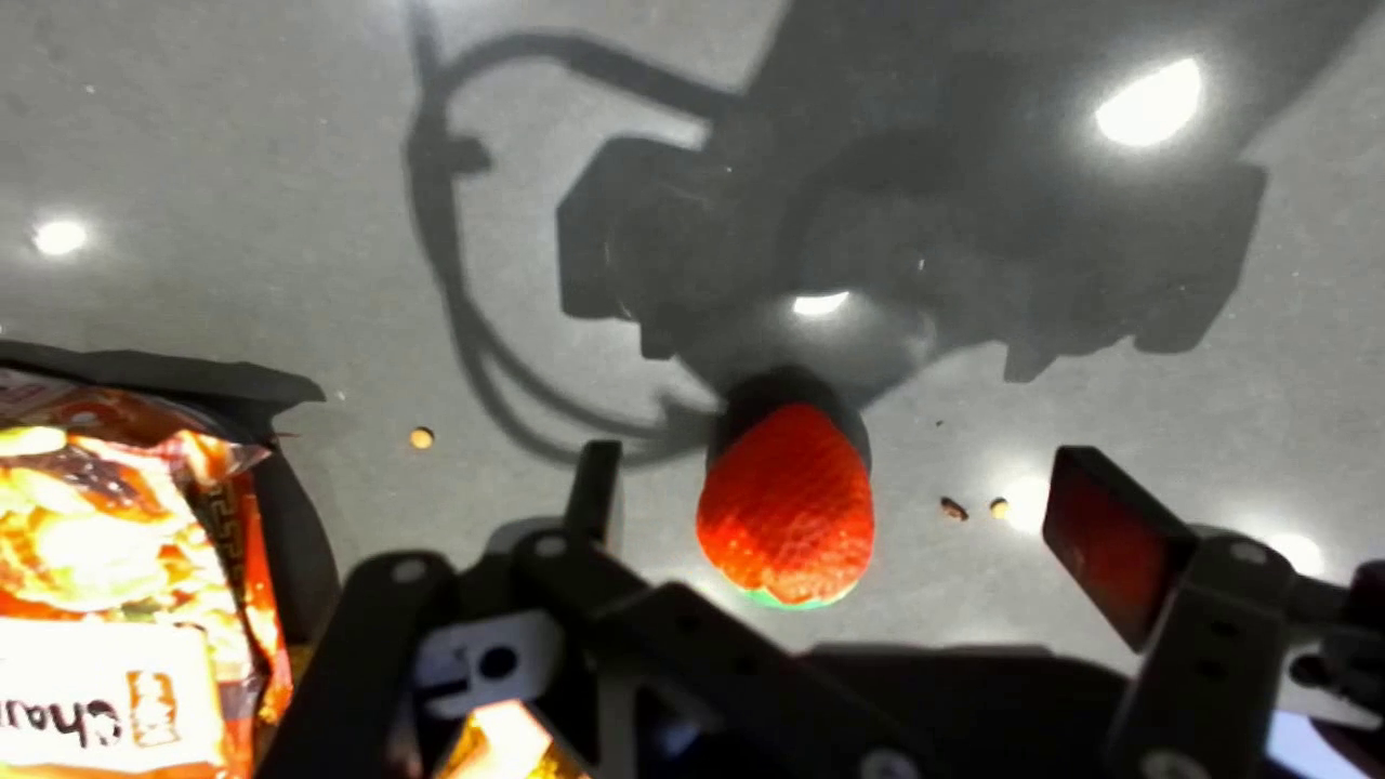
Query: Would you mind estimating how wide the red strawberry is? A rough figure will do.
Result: 45 mm
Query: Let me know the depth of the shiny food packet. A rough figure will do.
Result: 209 mm
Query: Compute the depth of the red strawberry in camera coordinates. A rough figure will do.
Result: 184 mm
